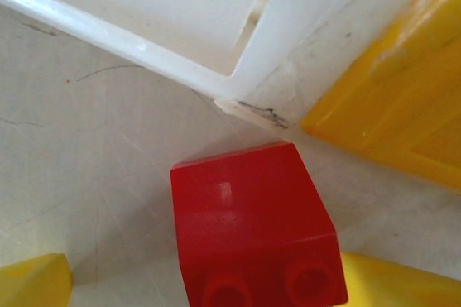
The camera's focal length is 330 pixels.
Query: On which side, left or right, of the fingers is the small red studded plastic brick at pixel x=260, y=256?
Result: right
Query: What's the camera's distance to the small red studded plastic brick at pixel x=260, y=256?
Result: approximately 6.2 centimetres
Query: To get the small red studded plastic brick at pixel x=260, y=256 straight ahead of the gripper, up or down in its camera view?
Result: up
